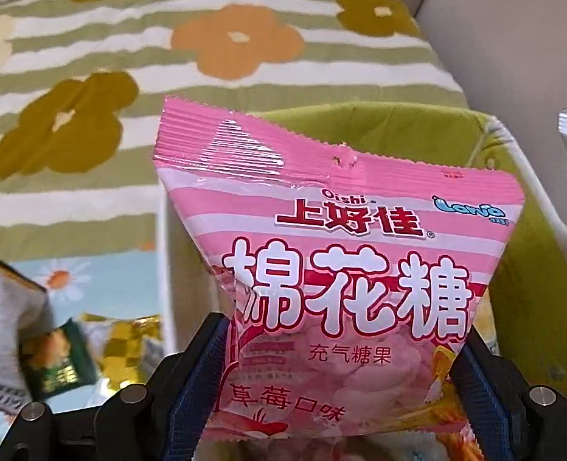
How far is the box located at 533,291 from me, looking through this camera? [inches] It's 9.2 in away.
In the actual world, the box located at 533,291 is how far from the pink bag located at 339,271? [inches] I get 9.2 in.
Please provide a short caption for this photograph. A robotic gripper grasps a packet of sweets above an open container.
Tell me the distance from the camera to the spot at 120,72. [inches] The depth is 25.2 in.
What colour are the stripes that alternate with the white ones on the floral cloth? Olive green
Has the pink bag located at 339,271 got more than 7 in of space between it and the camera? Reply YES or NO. NO
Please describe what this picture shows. A gripper holds a sealed packet with Chinese writing over an open box, with a patterned cloth and other wrapped items nearby.
